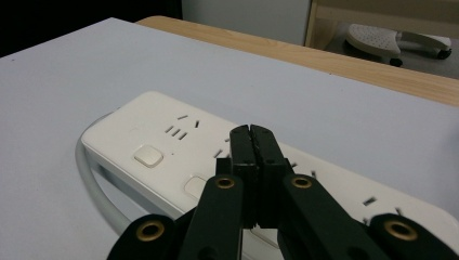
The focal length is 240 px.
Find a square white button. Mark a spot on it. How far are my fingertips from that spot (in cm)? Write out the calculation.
Where the fingertips would meet: at (247, 148), depth ≈ 11.2 cm
Square white button: at (148, 156), depth ≈ 14.2 cm
Ahead = object depth − fingertip depth = 14.2 − 11.2 = 3.0 cm
Right of the fingertips ≈ -5.7 cm
Down from the fingertips ≈ 0.7 cm
Straight-line distance = √(ahead² + right² + down²) = √(3.0² + (-5.7)² + 0.7²) = 6.5 cm
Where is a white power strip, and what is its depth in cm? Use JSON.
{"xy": [157, 143], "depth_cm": 15.2}
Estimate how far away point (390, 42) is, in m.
1.402
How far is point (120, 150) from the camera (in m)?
0.150
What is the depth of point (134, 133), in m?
0.160
